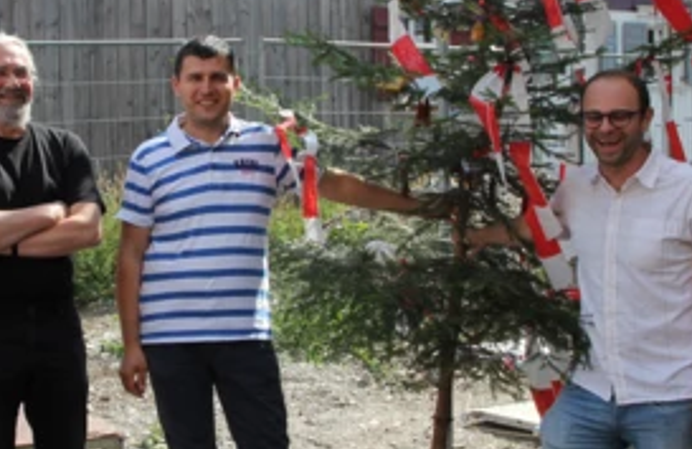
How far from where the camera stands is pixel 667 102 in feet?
14.3

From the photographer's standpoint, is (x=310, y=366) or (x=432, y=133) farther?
(x=310, y=366)

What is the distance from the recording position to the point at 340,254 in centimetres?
447

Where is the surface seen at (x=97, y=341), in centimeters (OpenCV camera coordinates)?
(-167, 79, 883)

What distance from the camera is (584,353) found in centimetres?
389

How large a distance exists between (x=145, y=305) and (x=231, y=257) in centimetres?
32

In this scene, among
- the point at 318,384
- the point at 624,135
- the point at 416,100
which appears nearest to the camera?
the point at 624,135

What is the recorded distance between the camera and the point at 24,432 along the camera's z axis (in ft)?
17.6

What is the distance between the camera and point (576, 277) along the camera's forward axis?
13.3 ft

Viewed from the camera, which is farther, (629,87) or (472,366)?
(472,366)

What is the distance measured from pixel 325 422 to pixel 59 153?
3.53 meters

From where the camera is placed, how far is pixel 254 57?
12.5 metres

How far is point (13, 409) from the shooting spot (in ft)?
13.4

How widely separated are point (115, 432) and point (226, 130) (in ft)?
5.81

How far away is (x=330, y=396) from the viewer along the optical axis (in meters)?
7.98

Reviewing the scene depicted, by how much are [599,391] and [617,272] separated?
34cm

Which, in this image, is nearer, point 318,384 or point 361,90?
point 361,90

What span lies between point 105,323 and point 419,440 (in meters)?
3.10

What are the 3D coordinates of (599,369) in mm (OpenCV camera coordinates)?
(707, 406, 3815)

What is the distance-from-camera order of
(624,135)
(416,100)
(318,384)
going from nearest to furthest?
(624,135) < (416,100) < (318,384)

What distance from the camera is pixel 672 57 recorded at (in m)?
4.31

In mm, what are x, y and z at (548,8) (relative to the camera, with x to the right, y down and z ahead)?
(618, -662, 4144)

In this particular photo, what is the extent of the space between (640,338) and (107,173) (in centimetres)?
847
